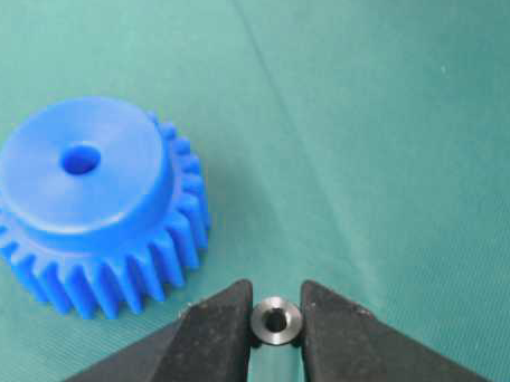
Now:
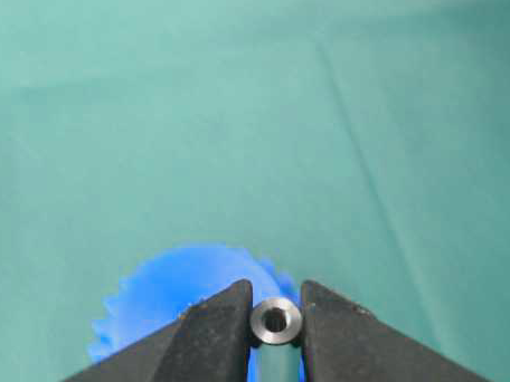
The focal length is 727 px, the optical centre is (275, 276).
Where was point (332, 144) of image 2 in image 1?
[220, 20]
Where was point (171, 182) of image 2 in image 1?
[66, 65]
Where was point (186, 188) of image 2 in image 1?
[80, 69]
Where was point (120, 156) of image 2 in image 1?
[15, 47]
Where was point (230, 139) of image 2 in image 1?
[122, 23]
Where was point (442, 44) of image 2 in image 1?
out of view
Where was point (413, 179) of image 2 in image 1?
[297, 45]
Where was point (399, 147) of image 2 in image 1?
[284, 19]
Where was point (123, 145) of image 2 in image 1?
[18, 36]
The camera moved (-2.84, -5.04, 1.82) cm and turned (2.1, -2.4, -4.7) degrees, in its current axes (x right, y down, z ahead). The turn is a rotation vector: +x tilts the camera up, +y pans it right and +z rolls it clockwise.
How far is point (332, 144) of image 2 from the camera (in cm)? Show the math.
Match in image 1: (220, 20)
Lens distortion: small
Corrected for the turn = (220, 20) rotated by (-2.1, 2.4, 4.7) degrees = (271, 48)
Shift in y = 48 - 144 = -96 px
Pixels from centre = 48 - 276 = -228 px
Depth = (focal length × move down - pixels from centre × move ahead) / shift = (727 × (-5.04) - (-228) × 1.82) / (-96) = (-3664.08 - (-414.96)) / (-96) = -3249.12 / (-96) = 33.8 cm
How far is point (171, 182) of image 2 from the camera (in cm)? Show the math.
Match in image 1: (66, 65)
Lens distortion: small
Corrected for the turn = (66, 65) rotated by (-2.1, 2.4, 4.7) degrees = (117, 81)
Shift in y = 81 - 182 = -101 px
Pixels from centre = 81 - 276 = -195 px
Depth = (focal length × move down - pixels from centre × move ahead) / shift = (727 × (-5.04) - (-195) × 1.82) / (-101) = (-3664.08 - (-354.9)) / (-101) = -3309.18 / (-101) = 32.8 cm
